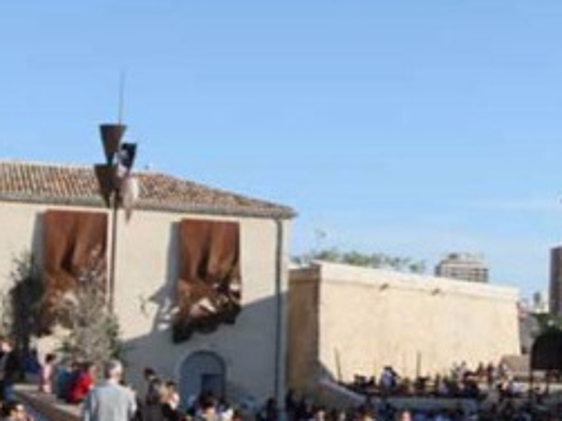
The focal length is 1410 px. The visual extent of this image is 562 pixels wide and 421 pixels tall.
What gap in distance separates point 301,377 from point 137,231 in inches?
238

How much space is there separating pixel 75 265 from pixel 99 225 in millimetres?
1150

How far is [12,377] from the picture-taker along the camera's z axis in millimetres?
24565

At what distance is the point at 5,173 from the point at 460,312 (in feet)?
45.9

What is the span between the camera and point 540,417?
2277cm

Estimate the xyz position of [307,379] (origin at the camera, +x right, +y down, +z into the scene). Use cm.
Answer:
(71, 449, 3774)

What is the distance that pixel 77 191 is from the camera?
119 ft

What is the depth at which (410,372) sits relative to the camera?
40.3m

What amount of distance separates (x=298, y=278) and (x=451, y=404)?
399 inches

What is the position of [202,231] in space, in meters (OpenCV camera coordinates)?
(-1.96, 0.54, 36.38)

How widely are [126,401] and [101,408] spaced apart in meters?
0.20

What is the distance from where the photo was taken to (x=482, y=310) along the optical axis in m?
43.0

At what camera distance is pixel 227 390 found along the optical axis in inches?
1426

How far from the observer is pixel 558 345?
31.0 metres

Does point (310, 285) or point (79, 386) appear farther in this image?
point (310, 285)

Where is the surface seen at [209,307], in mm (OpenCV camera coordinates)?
(-1776, 2449, 36068)

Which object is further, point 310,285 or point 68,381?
point 310,285

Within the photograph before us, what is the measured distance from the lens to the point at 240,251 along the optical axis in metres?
36.7

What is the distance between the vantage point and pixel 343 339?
3855 centimetres

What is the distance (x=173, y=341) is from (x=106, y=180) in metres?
16.6
